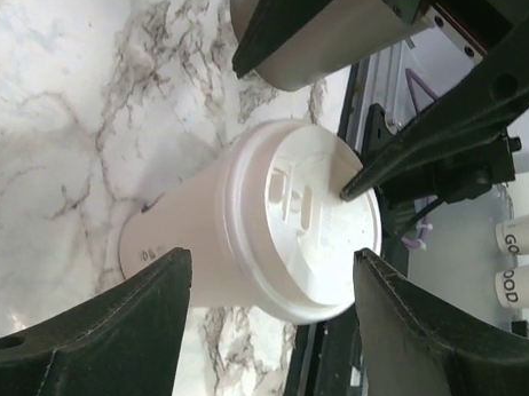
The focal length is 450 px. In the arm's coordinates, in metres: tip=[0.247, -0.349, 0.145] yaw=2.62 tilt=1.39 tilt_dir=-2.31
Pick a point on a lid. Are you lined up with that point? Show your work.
Lid: at (317, 230)
Going straight down, the gripper lands at: (84, 306)
Error right in the picture ≈ 0.035 m
Error up in the picture ≈ 0.021 m
Picture right, in the arm's axes = (cos(yaw), sin(yaw)) = (cos(2.62), sin(2.62)) = (-0.867, 0.498)
Picture up, in the arm's axes = (-sin(yaw), cos(yaw)) = (-0.498, -0.867)
Move = error right × picture right + error up × picture up = 0.035 × (-0.867, 0.498) + 0.021 × (-0.498, -0.867) = (-0.041, -0.001) m
Target = tip + move = (0.247, -0.349) + (-0.041, -0.001) = (0.206, -0.350) m
Distance to move = √((-0.041)² + (-0.001)²) = 0.041 m
Lined up (within 0.02 m)? 0.041 ≥ 0.02, so no
